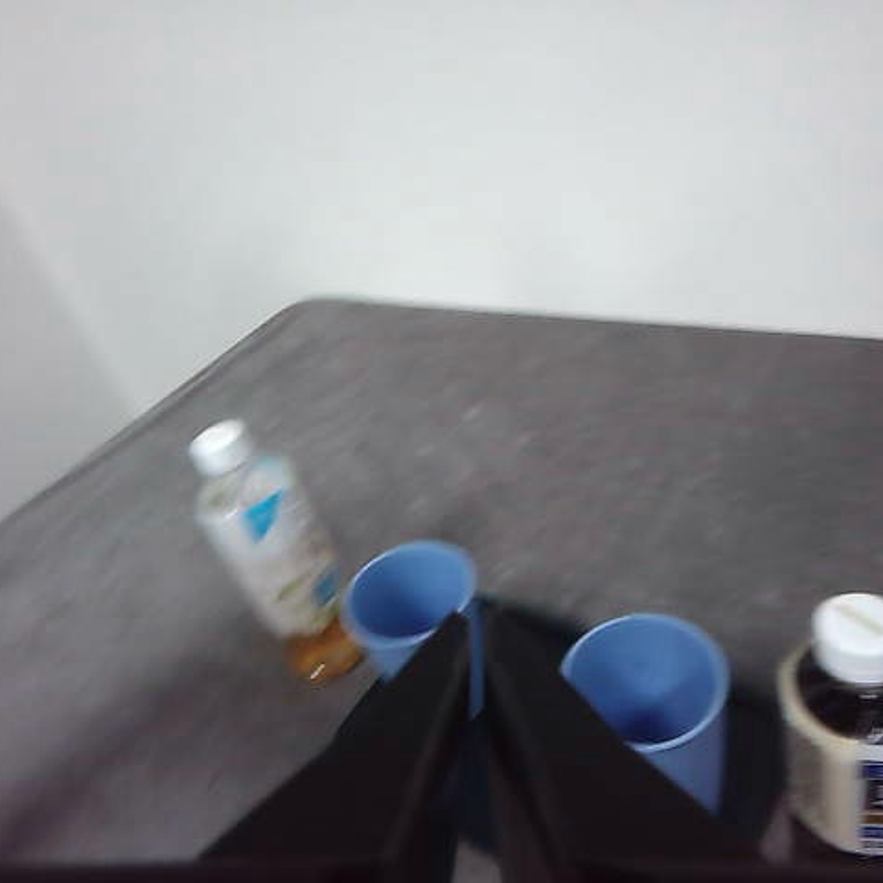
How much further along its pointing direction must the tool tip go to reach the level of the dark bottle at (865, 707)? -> Approx. 0.145 metres.
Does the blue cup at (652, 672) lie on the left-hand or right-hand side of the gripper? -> Right, I think.
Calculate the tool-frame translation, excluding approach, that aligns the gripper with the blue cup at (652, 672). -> To center the blue cup at (652, 672) on the tool axis, the gripper moves 0.101 metres to the right and 0.221 metres down.
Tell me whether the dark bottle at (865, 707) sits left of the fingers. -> Nope.
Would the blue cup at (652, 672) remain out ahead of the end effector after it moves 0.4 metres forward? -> Nope.
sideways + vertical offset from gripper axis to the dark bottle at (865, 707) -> Shift 0.143 metres to the right and 0.130 metres down.
